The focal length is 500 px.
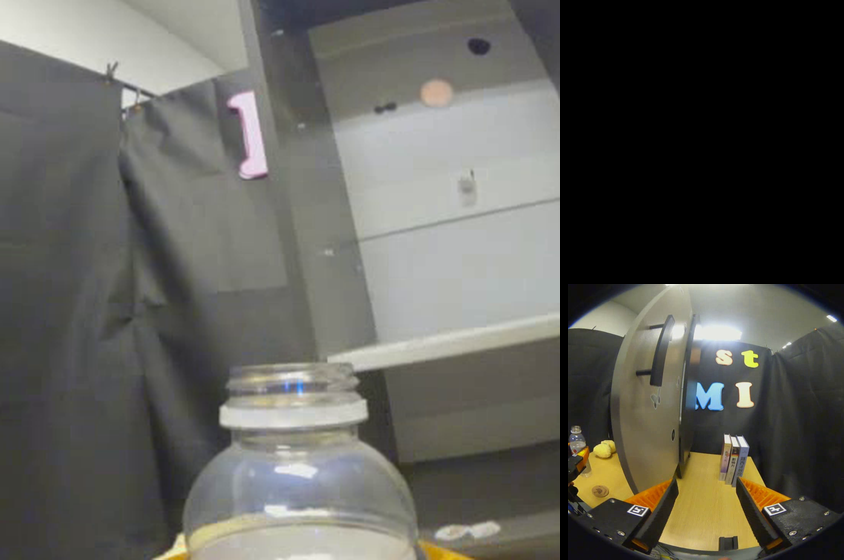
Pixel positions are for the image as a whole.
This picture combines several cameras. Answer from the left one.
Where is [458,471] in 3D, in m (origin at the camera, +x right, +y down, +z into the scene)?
(0.235, 0.285, 0.570)

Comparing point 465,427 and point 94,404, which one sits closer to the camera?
point 465,427

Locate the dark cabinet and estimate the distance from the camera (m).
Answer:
(381,199), 0.728 m

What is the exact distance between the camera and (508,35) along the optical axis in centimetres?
67.6

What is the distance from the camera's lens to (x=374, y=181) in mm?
736

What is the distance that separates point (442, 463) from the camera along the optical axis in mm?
619

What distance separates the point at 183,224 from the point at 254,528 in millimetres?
990

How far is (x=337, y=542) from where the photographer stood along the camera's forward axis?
101 millimetres

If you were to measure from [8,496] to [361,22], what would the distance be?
119.7 centimetres

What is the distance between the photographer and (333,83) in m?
0.780

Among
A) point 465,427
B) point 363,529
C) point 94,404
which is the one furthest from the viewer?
point 94,404

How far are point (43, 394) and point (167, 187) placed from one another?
0.588m

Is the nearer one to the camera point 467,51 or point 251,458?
point 251,458

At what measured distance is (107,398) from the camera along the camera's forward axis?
96.6cm

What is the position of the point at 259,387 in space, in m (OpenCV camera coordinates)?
(-0.005, 0.031, 0.122)

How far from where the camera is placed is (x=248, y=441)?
120 mm

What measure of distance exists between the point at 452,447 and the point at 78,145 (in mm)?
1171

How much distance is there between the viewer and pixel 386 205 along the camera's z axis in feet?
2.377
